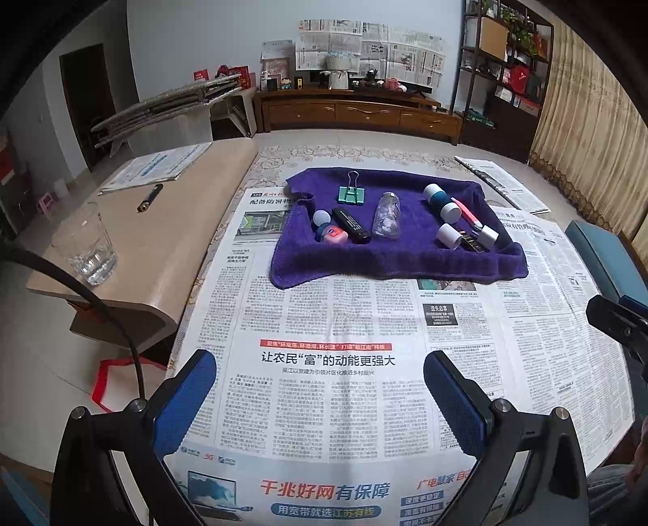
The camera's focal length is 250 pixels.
the newspaper seen at (x=324, y=324) / the point at (x=411, y=153) distance: 550 millimetres.
the newspaper seen at (x=324, y=324) depth from viewpoint: 260 millimetres.
the purple towel seen at (x=389, y=259) distance from lens: 282 millimetres.
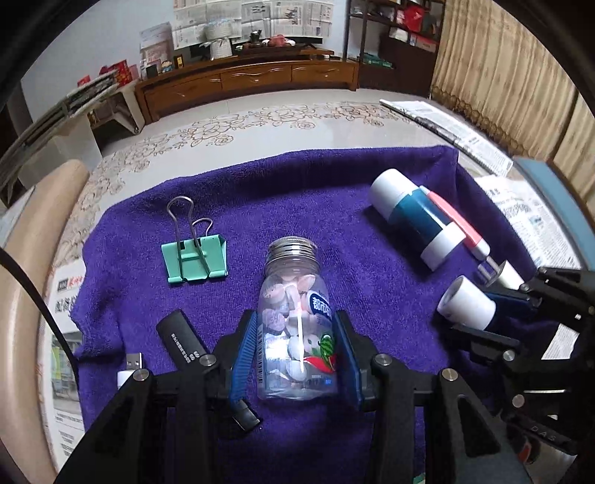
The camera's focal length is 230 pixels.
the small white jar seen at (x=466, y=302) / the black USB stick seen at (x=182, y=341) distance: 161 millimetres.
the point at (x=132, y=121) depth from viewpoint: 1183 millimetres.
the black USB stick seen at (x=182, y=341) distance from lens: 108 millimetres.
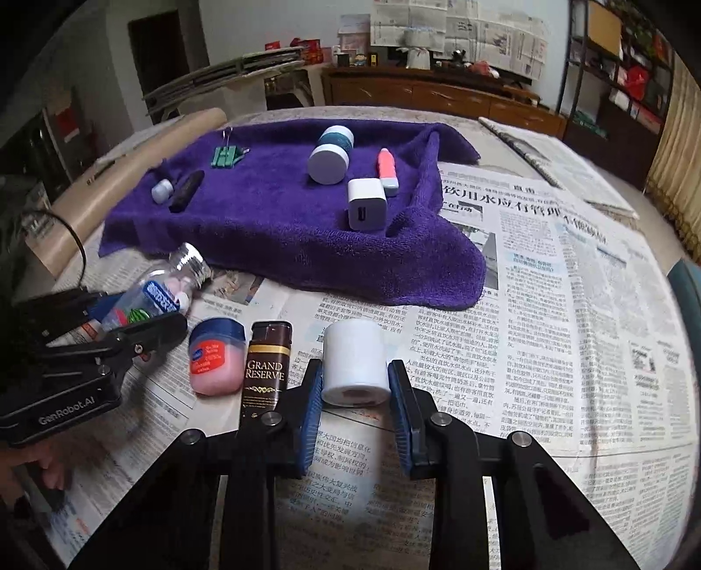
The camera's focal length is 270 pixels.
the pink tube seen at (x=387, y=169) / the pink Vaseline jar seen at (x=217, y=360) distance: 200 millimetres.
the pink tube seen at (x=387, y=169) depth from viewpoint: 218 millimetres.
the white cylindrical bottle seen at (x=356, y=362) distance from lens: 103 millimetres.
